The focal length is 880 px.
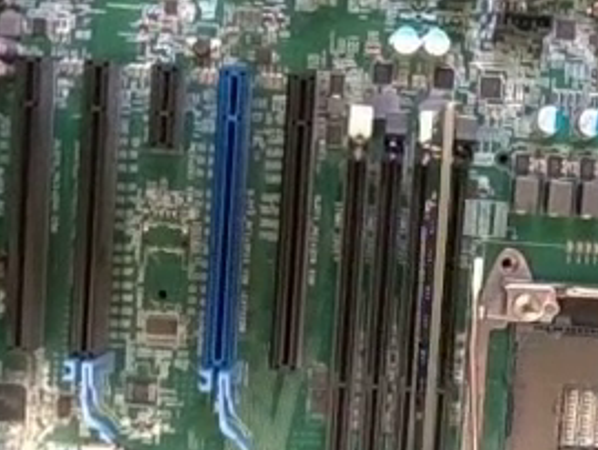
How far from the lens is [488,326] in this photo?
0.879 ft

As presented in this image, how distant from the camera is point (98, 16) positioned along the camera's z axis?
27.1 cm

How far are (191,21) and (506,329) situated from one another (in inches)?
5.34

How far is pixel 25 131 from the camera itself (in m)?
0.263

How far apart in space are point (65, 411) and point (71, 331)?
2.8 cm

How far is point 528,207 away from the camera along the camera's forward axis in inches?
10.37

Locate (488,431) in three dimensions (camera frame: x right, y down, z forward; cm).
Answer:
(6.0, 6.5, 27.0)

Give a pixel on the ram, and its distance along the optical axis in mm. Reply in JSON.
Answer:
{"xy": [428, 295], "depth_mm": 267}

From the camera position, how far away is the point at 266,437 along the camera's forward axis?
27.3 centimetres

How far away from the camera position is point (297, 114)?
0.855 ft

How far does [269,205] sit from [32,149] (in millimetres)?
72

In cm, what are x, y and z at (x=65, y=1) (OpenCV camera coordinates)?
(-7.1, -6.8, 27.2)

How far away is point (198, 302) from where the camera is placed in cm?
27.2

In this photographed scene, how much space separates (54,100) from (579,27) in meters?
0.162

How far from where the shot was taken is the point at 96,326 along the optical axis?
268 millimetres
